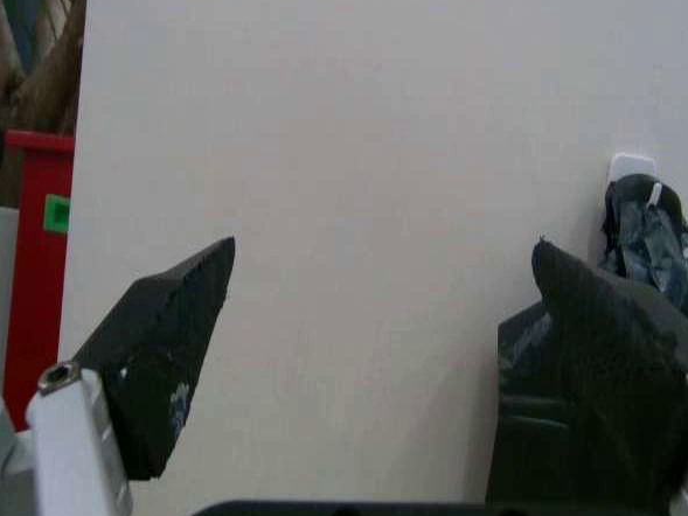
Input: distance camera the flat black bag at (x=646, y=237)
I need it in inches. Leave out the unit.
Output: 14.4
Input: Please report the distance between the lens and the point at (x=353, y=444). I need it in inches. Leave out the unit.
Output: 16.2
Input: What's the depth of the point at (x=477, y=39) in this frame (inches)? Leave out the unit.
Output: 15.7
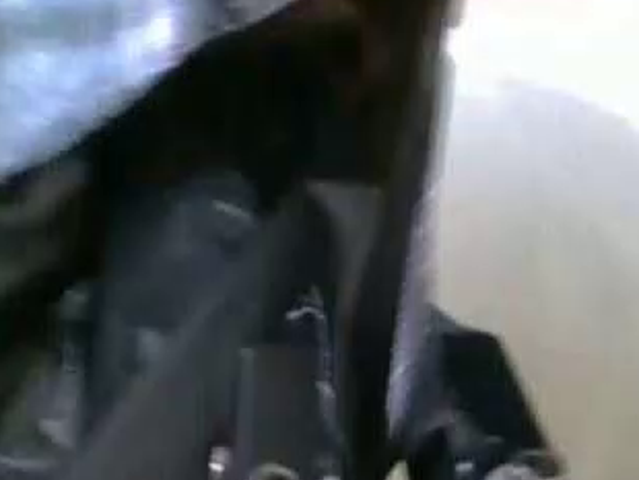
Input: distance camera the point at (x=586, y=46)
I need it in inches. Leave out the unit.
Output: 16.0
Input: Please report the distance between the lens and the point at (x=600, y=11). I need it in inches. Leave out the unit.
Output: 15.4
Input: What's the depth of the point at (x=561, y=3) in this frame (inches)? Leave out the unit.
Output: 15.7
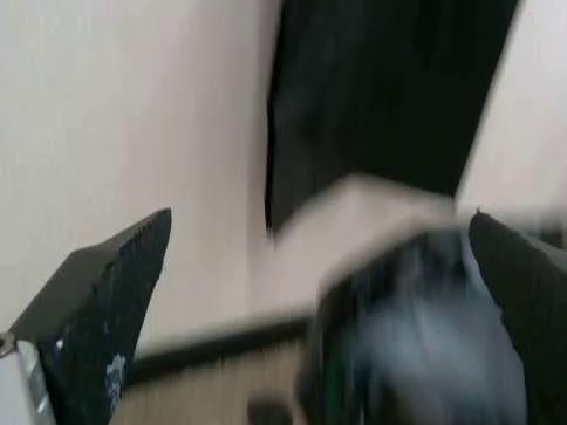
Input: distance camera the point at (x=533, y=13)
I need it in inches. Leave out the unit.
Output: 19.7
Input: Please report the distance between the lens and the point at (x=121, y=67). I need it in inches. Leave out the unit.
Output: 13.4
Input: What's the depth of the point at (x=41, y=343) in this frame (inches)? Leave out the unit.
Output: 2.8
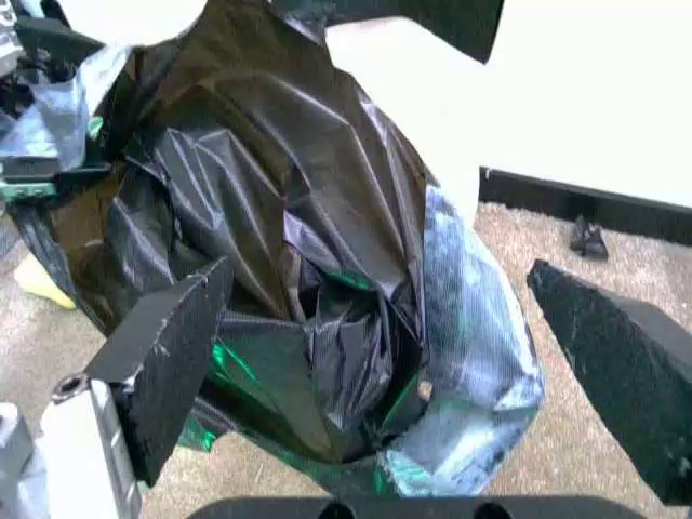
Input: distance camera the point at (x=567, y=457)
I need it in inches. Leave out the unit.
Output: 15.8
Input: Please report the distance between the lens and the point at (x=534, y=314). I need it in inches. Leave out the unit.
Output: 19.0
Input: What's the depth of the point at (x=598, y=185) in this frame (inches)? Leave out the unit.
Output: 20.1
